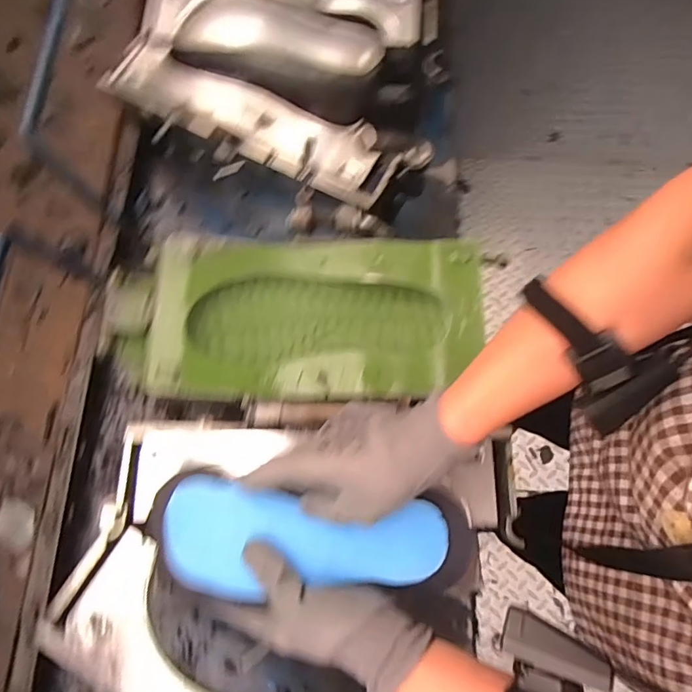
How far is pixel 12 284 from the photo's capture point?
70.0 centimetres

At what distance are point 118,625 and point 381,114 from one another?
0.790 meters

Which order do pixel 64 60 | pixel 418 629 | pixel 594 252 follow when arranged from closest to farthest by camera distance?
pixel 594 252
pixel 418 629
pixel 64 60

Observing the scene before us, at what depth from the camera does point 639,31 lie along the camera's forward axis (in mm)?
1671

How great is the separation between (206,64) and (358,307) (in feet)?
1.191

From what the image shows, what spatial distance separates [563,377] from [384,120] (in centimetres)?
64.0

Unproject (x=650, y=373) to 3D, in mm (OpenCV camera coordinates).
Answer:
(219, 20, 343)

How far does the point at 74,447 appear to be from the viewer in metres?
0.590

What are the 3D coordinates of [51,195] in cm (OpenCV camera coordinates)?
(-46.3, -23.6, 75.9)

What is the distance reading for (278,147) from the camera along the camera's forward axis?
0.570m

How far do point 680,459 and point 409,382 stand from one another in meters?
0.226

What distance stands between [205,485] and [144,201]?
483mm

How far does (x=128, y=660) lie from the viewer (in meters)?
0.405

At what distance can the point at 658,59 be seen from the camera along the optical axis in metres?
1.690

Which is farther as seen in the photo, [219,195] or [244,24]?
[219,195]

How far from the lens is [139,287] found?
50.5 cm

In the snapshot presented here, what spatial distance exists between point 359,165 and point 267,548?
42.3 cm

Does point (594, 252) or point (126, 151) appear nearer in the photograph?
point (594, 252)

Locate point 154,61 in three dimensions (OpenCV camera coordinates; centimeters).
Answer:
(-24.1, -35.9, 61.0)

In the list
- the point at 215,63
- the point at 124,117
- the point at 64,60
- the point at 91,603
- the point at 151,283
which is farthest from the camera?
the point at 64,60

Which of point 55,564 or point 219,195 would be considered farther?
point 219,195

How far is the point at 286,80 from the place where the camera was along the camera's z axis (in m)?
0.619

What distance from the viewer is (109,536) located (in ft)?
1.471
